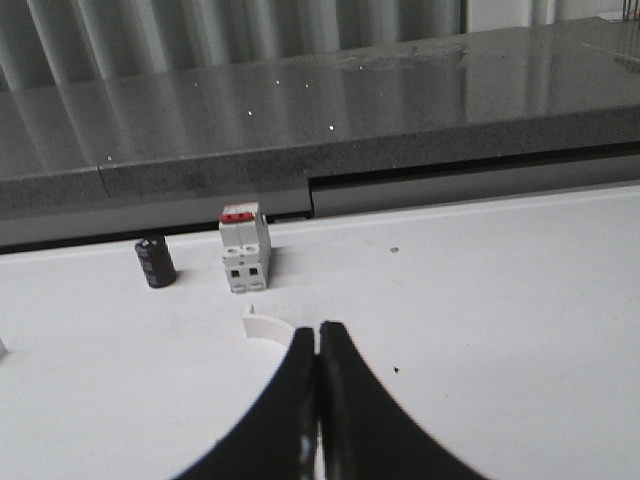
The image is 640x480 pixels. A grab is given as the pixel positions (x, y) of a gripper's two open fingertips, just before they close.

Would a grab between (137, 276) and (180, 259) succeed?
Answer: Yes

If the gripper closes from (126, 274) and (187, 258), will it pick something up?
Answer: Yes

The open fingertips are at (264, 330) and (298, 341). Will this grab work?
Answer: No

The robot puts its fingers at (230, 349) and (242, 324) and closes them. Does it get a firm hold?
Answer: No

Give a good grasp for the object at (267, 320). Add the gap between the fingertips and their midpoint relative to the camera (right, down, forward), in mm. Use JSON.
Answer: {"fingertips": [[257, 356], [273, 312]], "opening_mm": 53, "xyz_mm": [-42, 88, 413]}

